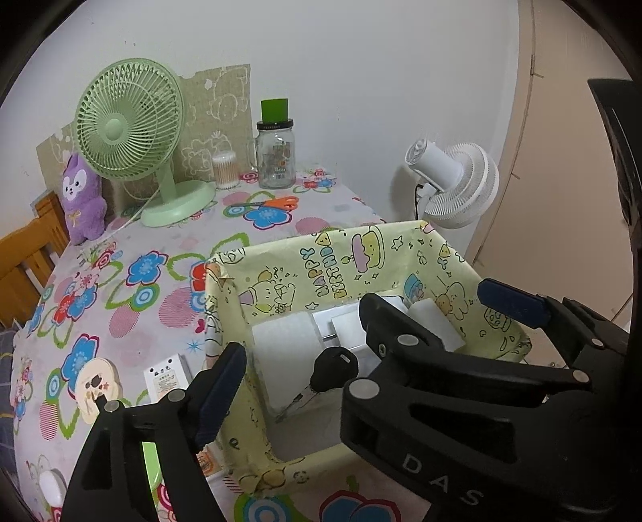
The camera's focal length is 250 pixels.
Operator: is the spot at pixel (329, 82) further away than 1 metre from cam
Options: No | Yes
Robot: No
